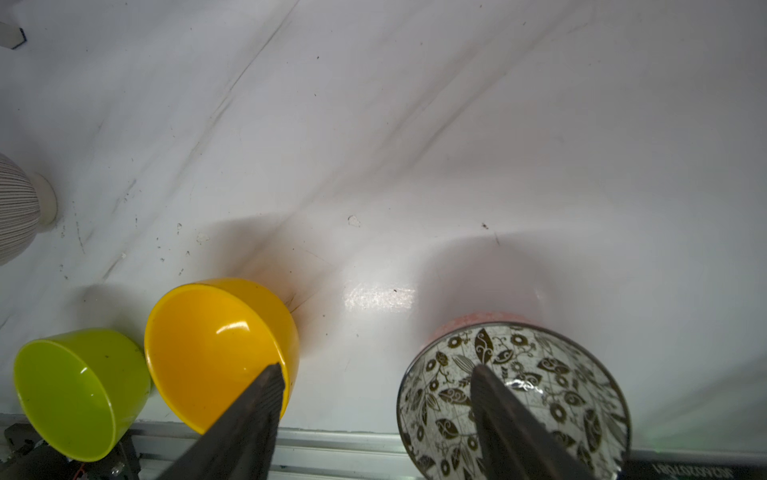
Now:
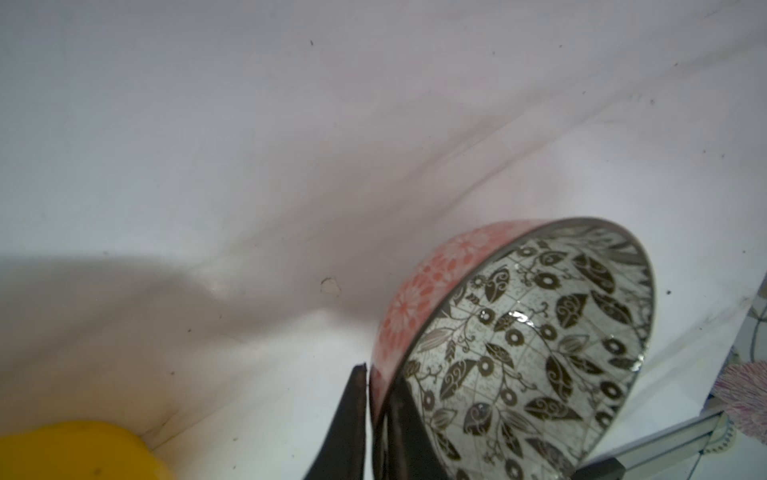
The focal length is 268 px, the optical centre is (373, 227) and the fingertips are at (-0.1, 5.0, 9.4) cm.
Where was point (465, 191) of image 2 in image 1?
[430, 140]
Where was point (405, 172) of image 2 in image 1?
[381, 140]
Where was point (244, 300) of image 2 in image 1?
[313, 232]
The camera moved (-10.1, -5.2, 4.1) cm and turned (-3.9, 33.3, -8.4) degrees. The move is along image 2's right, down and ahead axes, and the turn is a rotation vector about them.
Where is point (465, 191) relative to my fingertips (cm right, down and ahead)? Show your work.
Match in image 1: (430, 140)
Lens distortion: small
With the camera's turn undone = (430, 140) rotated by (3.9, -33.3, 8.4) degrees = (284, 113)
Disparity in x = 284 - 465 = -181 px
Pixels from centre = 284 - 373 = -89 px
Depth = (focal length × move right - pixels from centre × move ahead) / disparity = (268 × (-10.1) - (-89) × 4.1) / (-181) = (-2706.8 - (-364.9)) / (-181) = -2341.9 / (-181) = 12.9 cm
Right of the camera = (x - centre x) × depth / focal length = (465 - 373) × 12.9 / 268 = 4.4 cm
Down from the camera = (y - centre y) × depth / focal length = (191 - 227) × 12.9 / 268 = -1.7 cm
From the fingertips = (right, down, depth) - fingertips = (4.4, -1.7, 12.9) - (-0.1, 5.0, 9.4) = (4.5, -6.7, 3.5) cm
If I closed now, would that point be between the fingertips? no
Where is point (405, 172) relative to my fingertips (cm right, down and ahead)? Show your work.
Match in image 1: (381, 140)
Lens distortion: small
With the camera's turn undone = (381, 140) rotated by (3.9, -33.3, 8.4) degrees = (225, 93)
Disparity in x = 225 - 405 = -180 px
Pixels from centre = 225 - 373 = -148 px
Depth = (focal length × move right - pixels from centre × move ahead) / disparity = (268 × (-10.1) - (-148) × 4.1) / (-180) = (-2706.8 - (-606.8)) / (-180) = -2100 / (-180) = 11.7 cm
Right of the camera = (x - centre x) × depth / focal length = (405 - 373) × 11.7 / 268 = 1.4 cm
Down from the camera = (y - centre y) × depth / focal length = (172 - 227) × 11.7 / 268 = -2.4 cm
From the fingertips = (right, down, depth) - fingertips = (1.4, -2.4, 11.7) - (-0.1, 5.0, 9.4) = (1.5, -7.4, 2.3) cm
If I closed now, would that point be between the fingertips? no
